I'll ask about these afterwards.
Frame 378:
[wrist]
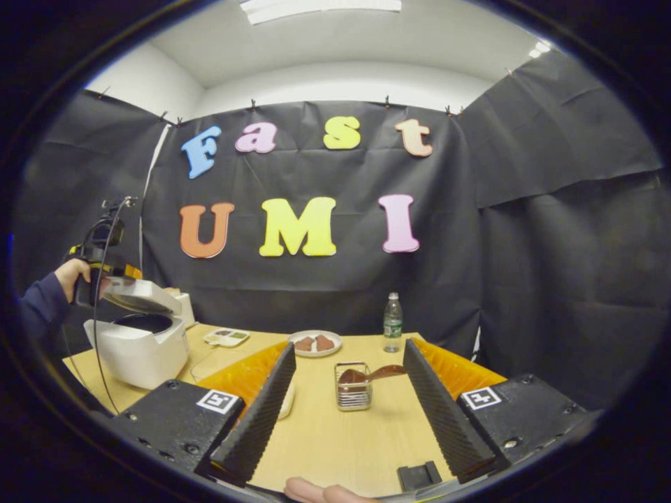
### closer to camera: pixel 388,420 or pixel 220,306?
pixel 388,420

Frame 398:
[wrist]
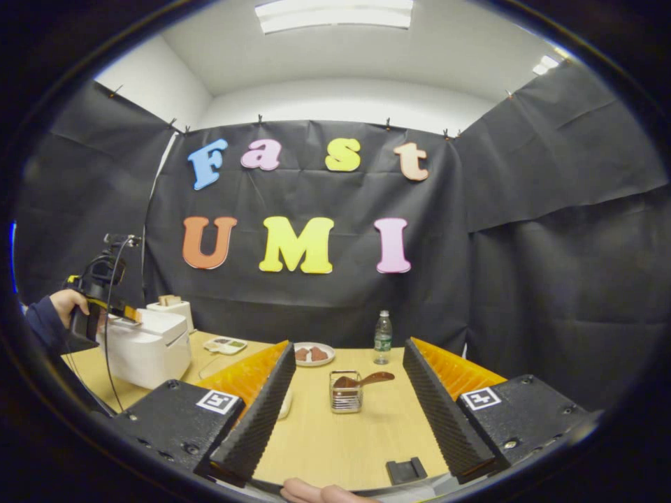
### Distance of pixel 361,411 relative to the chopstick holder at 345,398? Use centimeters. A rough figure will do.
7

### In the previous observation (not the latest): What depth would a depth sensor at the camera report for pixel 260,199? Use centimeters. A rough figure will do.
100

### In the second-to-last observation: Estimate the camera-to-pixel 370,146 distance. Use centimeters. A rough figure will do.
103

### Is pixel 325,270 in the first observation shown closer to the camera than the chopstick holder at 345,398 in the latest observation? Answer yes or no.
No

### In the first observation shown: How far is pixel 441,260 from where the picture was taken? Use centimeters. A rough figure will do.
97

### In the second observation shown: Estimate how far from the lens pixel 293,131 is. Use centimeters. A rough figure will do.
111

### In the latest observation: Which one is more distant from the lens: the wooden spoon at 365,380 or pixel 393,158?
pixel 393,158

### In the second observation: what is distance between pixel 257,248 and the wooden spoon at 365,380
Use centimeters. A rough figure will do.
85

